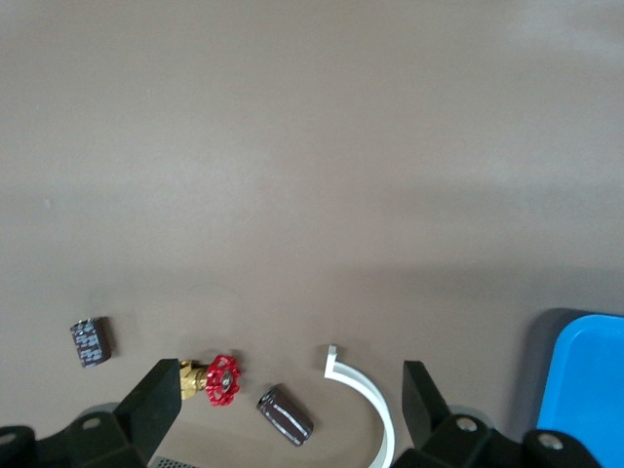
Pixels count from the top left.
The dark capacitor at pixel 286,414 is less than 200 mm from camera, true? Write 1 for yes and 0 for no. 0
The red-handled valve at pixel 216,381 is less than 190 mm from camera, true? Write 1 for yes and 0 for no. 0
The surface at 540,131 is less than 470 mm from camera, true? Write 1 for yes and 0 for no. 1
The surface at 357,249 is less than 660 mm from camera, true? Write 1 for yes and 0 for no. 1
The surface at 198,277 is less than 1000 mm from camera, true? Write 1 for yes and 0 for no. 1
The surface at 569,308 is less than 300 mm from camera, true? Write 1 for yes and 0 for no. 0
